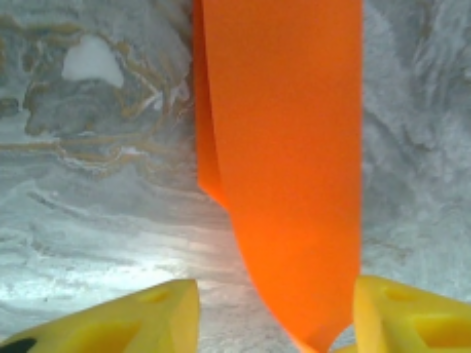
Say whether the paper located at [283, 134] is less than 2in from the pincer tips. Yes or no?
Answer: no
